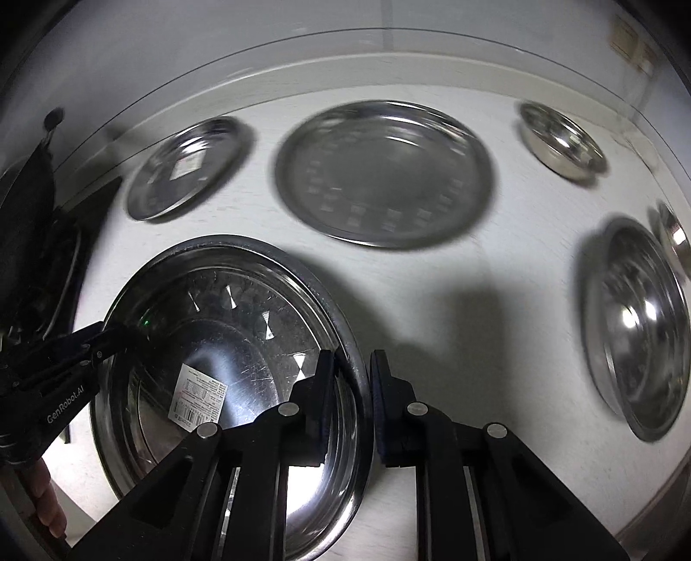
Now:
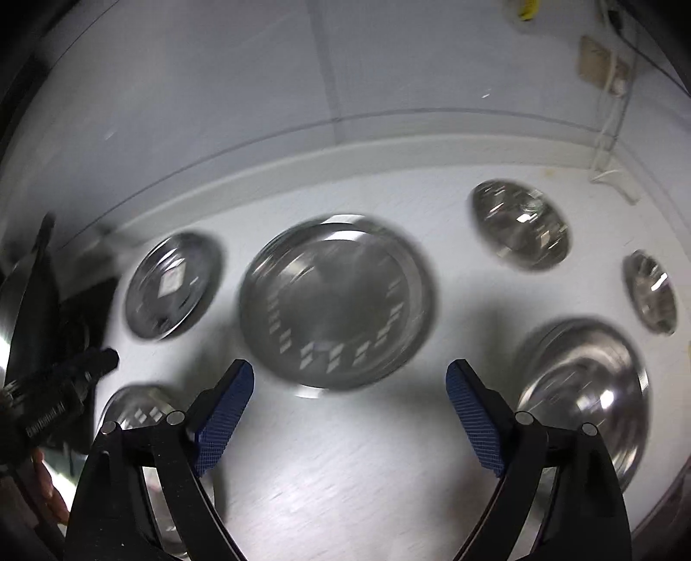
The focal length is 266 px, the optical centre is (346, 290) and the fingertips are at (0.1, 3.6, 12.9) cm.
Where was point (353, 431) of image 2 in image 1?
[414, 286]
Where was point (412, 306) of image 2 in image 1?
[473, 185]
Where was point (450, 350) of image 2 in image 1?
[514, 228]
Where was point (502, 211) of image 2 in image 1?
[546, 131]
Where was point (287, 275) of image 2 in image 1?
[334, 144]
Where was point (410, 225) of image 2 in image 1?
[464, 123]
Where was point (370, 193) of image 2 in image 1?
[420, 95]
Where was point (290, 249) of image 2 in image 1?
[338, 122]
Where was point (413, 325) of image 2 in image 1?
[475, 201]
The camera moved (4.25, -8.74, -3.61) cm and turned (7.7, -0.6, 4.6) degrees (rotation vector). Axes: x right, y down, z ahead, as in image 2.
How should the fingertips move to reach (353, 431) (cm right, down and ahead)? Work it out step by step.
In image 1: (414, 286)
Lens distortion: too large to triangulate
Depth by eye ~ 18.9 cm
Right of the camera ~ 0.6 cm
Down from the camera ~ 11.1 cm
Offset = (right, down, depth) - fingertips = (0.6, 11.1, 18.9) - (0.1, 3.6, 12.9) = (0.5, 7.5, 6.0) cm
Between the fingers? no
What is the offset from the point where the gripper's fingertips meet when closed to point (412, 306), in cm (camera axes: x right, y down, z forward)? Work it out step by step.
In image 1: (473, 185)
Lens distortion: too large to triangulate
Depth by eye ~ 24.1 cm
Right of the camera = (x - centre x) * depth / focal length = (412 - 346) * 24.1 / 266 = 6.0 cm
Down from the camera = (y - centre y) * depth / focal length = (306 - 290) * 24.1 / 266 = 1.4 cm
Offset = (right, down, depth) - fingertips = (6.0, 1.4, 24.1) - (0.1, 3.6, 12.9) = (5.9, -2.2, 11.2) cm
Between the fingers? no
